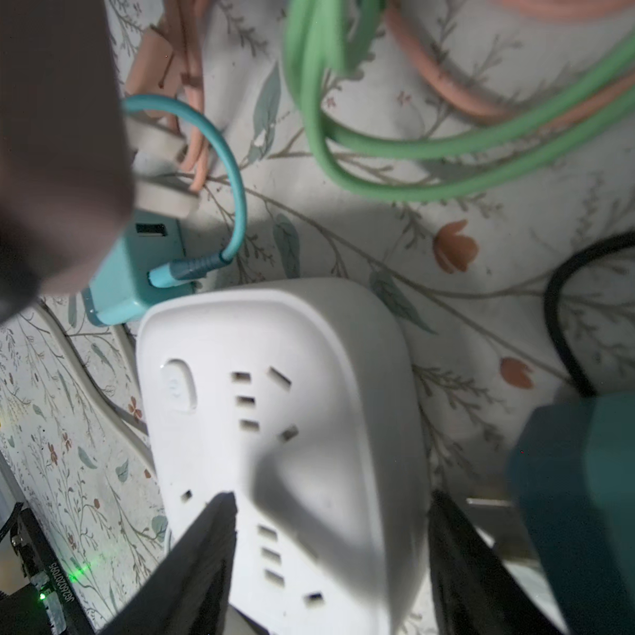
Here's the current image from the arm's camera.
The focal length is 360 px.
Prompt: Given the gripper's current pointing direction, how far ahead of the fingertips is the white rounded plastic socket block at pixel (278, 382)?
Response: Approximately 0.9 cm

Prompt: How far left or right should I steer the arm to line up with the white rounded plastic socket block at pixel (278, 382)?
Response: 1.2 cm to the left

